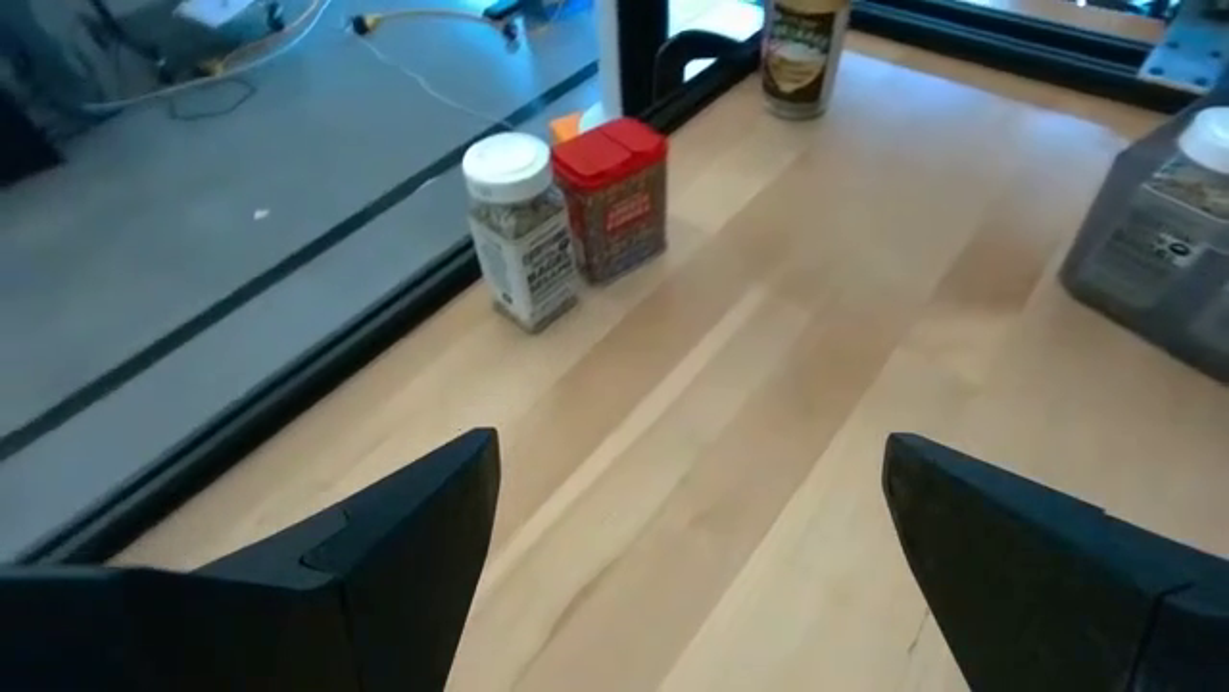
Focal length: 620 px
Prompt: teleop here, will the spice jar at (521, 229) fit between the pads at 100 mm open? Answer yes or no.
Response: yes

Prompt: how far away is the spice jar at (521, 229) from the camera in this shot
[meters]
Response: Its depth is about 0.326 m.

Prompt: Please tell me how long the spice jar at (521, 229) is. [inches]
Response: I'd put the spice jar at (521, 229) at 4.5 in.

